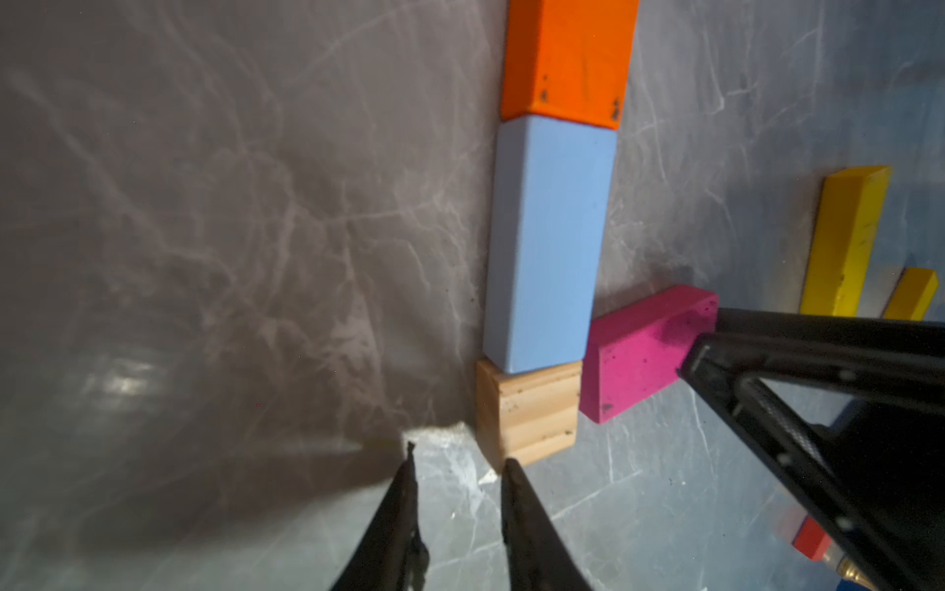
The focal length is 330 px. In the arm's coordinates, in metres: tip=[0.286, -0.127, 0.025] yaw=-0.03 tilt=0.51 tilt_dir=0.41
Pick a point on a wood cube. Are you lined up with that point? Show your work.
Wood cube: pixel (529, 409)
Where the gripper would land: (445, 451)
Error right in the picture ≈ 0.020 m
Error up in the picture ≈ 0.018 m
Picture right, in the arm's axes = (cos(yaw), sin(yaw)) = (cos(-0.03), sin(-0.03)) = (1.000, -0.030)
Picture up, in the arm's axes = (-sin(yaw), cos(yaw)) = (0.030, 1.000)
Move = error right × picture right + error up × picture up = 0.020 × (1.000, -0.030) + 0.018 × (0.030, 1.000) = (0.021, 0.017) m
New position = tip + move = (0.286, -0.127) + (0.021, 0.017) = (0.307, -0.110) m
Length of the move = √(0.021² + 0.017²) = 0.027 m
Lined up (within 0.02 m)? 0.027 ≥ 0.02, so no
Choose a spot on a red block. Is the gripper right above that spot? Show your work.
Red block: pixel (810, 540)
Where the gripper would land: (445, 451)
Error right in the picture ≈ 0.357 m
Error up in the picture ≈ -0.211 m
Picture right, in the arm's axes = (cos(yaw), sin(yaw)) = (cos(-0.03), sin(-0.03)) = (1.000, -0.030)
Picture up, in the arm's axes = (-sin(yaw), cos(yaw)) = (0.030, 1.000)
Move = error right × picture right + error up × picture up = 0.357 × (1.000, -0.030) + (-0.211) × (0.030, 1.000) = (0.351, -0.222) m
New position = tip + move = (0.286, -0.127) + (0.351, -0.222) = (0.637, -0.349) m
Length of the move = √(0.351² + (-0.222)²) = 0.415 m
Lined up (within 0.02 m)? 0.415 ≥ 0.02, so no
